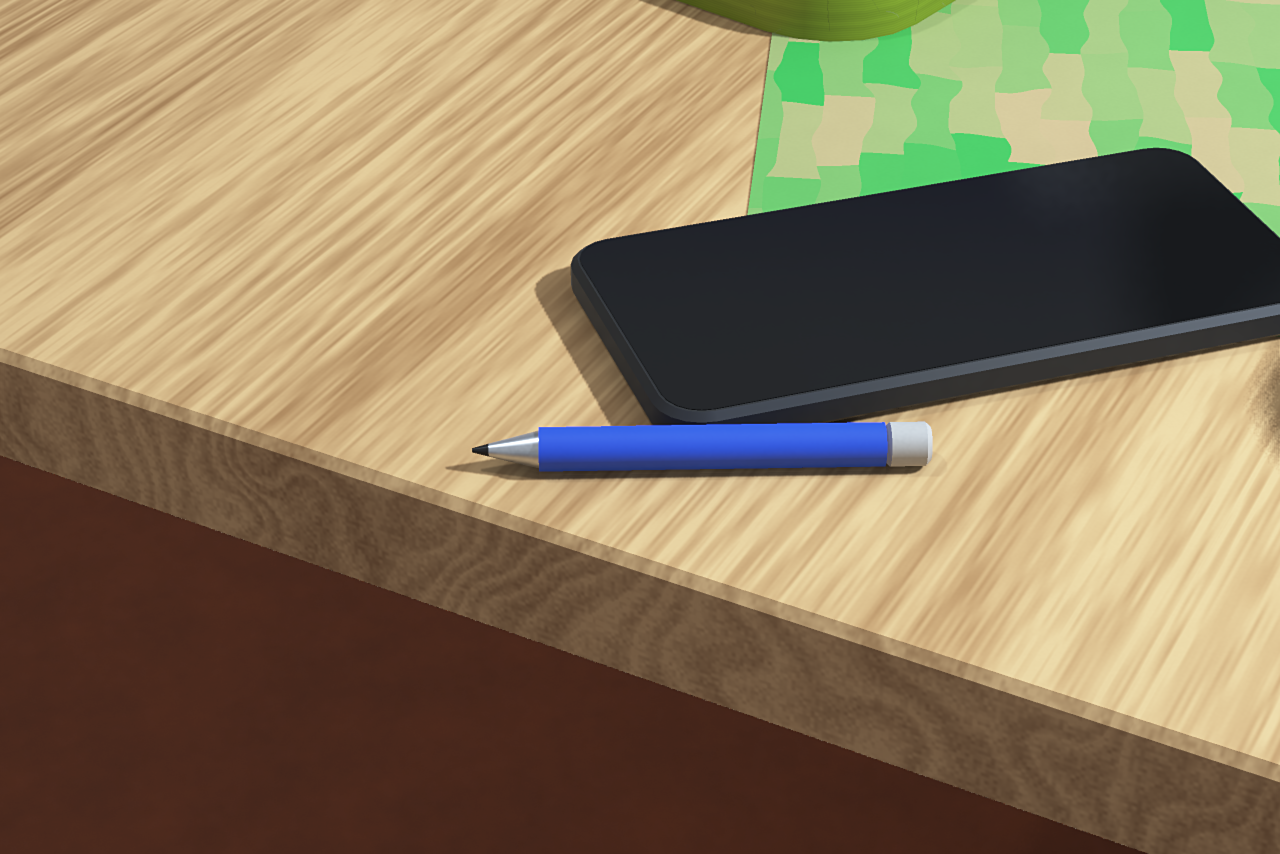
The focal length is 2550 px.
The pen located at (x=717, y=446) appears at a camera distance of 49.4 centimetres.
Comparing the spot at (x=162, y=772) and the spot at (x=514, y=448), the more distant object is the spot at (x=162, y=772).
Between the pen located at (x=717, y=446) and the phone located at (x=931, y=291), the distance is 7.2 centimetres.
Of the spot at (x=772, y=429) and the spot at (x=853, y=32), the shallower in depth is the spot at (x=772, y=429).
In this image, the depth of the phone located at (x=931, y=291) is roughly 53.8 centimetres.
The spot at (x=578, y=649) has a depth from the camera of 49.4 centimetres.
